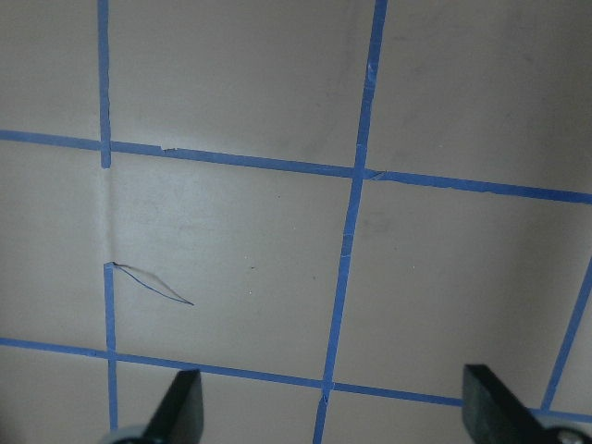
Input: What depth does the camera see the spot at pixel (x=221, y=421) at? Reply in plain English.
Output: In camera coordinates, the spot at pixel (x=221, y=421) has a depth of 0.504 m.
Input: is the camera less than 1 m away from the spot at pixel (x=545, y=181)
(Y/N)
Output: Y
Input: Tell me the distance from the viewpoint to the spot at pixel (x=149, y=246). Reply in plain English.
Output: The depth of the spot at pixel (x=149, y=246) is 0.445 m.
